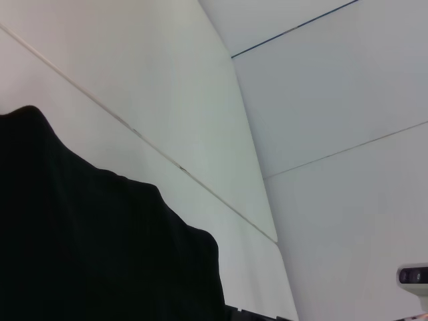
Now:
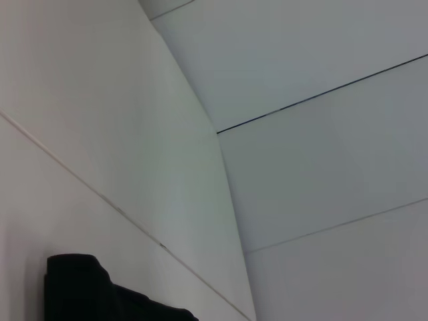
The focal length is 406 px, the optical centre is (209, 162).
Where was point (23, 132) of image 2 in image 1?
[27, 48]
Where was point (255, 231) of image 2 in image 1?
[274, 156]
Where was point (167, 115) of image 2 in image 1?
[178, 37]
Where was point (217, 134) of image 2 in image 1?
[231, 58]
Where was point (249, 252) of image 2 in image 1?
[269, 176]
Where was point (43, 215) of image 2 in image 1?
[57, 134]
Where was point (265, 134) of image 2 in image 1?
[282, 55]
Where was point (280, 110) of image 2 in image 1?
[297, 27]
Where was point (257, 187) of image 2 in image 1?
[274, 111]
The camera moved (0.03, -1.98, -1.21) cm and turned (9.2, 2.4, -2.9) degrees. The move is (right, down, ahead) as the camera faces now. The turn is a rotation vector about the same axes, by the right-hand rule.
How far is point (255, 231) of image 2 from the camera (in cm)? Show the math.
Same point in image 1: (274, 156)
Lens distortion: small
Corrected for the turn = (274, 156) rotated by (-9.2, -2.4, 2.9) degrees = (256, 224)
Shift in y = 224 - 231 = -7 px, too small to triangulate
Depth ≈ 102.1 cm
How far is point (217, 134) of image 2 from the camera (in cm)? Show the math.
Same point in image 1: (231, 58)
Lens distortion: small
Corrected for the turn = (231, 58) rotated by (-9.2, -2.4, 2.9) degrees = (217, 126)
Shift in y = 126 - 134 = -8 px, too small to triangulate
Depth ≈ 119.1 cm
